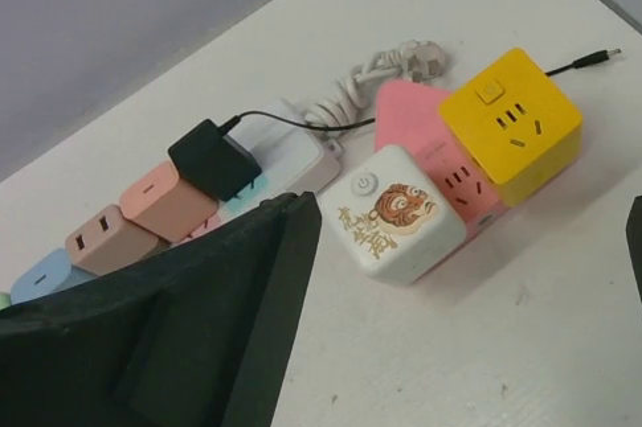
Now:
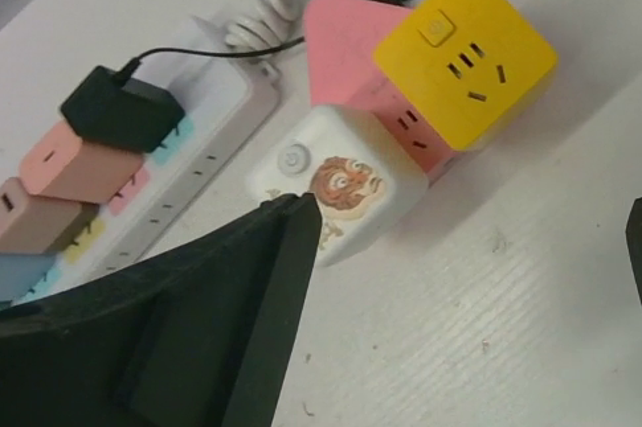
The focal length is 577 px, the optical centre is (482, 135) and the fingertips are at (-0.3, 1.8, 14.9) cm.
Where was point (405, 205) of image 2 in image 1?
[449, 241]
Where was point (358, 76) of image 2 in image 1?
[415, 143]
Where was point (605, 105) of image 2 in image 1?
[619, 183]
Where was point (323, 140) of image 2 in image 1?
[390, 171]
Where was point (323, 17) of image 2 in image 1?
[393, 98]
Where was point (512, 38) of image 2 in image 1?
[548, 102]
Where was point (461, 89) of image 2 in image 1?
[505, 137]
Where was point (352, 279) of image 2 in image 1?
[386, 326]
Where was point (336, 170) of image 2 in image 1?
[398, 194]
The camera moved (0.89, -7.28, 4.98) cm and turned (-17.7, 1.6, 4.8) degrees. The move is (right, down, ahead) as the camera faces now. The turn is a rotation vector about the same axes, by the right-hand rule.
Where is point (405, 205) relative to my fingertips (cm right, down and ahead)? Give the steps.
Match in image 1: (449, 241)
Lens distortion: small
Corrected for the turn = (449, 241) rotated by (17.7, -1.6, -4.8) degrees = (435, 64)
Parallax in y = 64 - 205 = -141 px
Pixels from centre = 64 - 135 = -71 px
Depth = (focal length * move down - pixels from centre * move ahead) / parallax = (577 * (-7.28) - (-71) * 4.98) / (-141) = (-4200.56 - (-353.58)) / (-141) = -3846.98 / (-141) = 27.3 cm
Right of the camera = (x - centre x) * depth / focal length = (405 - 482) * 27.3 / 577 = -3.6 cm
Down from the camera = (y - centre y) * depth / focal length = (205 - 135) * 27.3 / 577 = 3.3 cm
From the fingertips = (right, down, depth) - fingertips = (-3.6, 3.3, 27.3) - (-0.3, 1.8, 14.9) = (-3.3, 1.5, 12.4) cm
Between the fingers? no
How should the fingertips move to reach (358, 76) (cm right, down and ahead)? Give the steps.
Match in image 1: (415, 143)
Lens distortion: small
Corrected for the turn = (415, 143) rotated by (17.7, -1.6, -4.8) degrees = (388, -34)
Parallax in y = -34 - 76 = -110 px
Pixels from centre = -34 - 135 = -169 px
Depth = (focal length * move down - pixels from centre * move ahead) / parallax = (577 * (-7.28) - (-169) * 4.98) / (-110) = (-4200.56 - (-841.62)) / (-110) = -3358.94 / (-110) = 30.5 cm
Right of the camera = (x - centre x) * depth / focal length = (358 - 482) * 30.5 / 577 = -6.6 cm
Down from the camera = (y - centre y) * depth / focal length = (76 - 135) * 30.5 / 577 = -3.1 cm
From the fingertips = (right, down, depth) - fingertips = (-6.6, -3.1, 30.5) - (-0.3, 1.8, 14.9) = (-6.3, -4.9, 15.6) cm
Between the fingers? no
